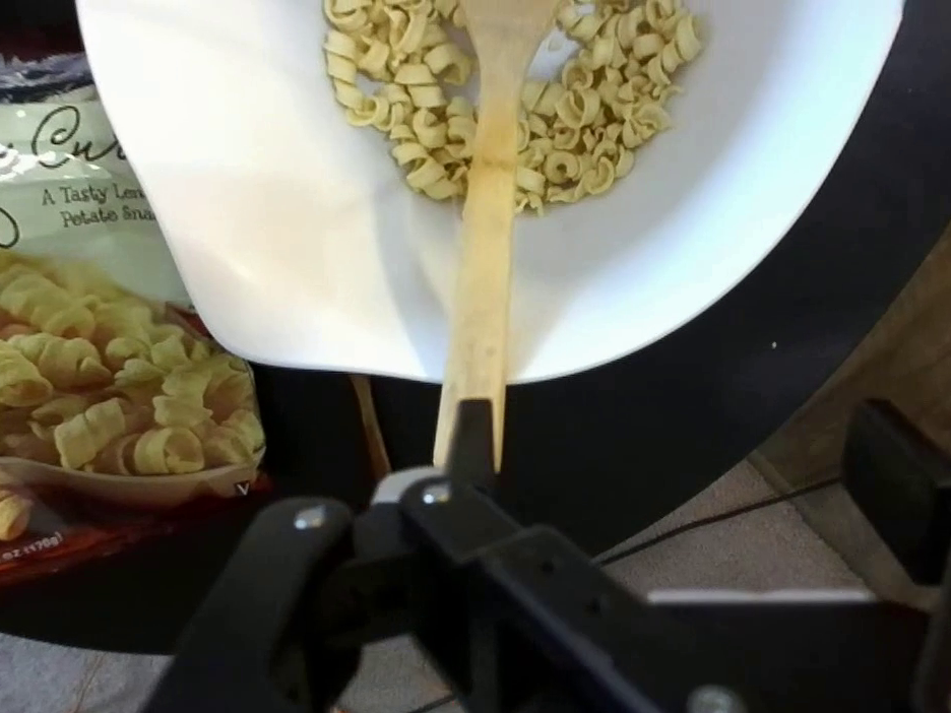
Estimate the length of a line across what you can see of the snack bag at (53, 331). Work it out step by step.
Real span: about 26.2 cm
Edges: (19, 103), (88, 555)
Apparent span = sqrt((88 - 19)^2 + (555 - 103)^2) = 457 px
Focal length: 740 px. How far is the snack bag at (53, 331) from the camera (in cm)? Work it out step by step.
Distance from the camera = focal length * real span / apparent span = 740 * 26.2 / 457 = 42.4 cm
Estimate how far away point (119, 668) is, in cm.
145.7
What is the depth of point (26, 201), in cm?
37.3
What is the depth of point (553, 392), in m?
0.472
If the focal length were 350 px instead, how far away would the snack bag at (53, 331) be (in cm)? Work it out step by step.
Distance from the camera = focal length * real span / apparent span = 350 * 26.2 / 457 = 20.1 cm
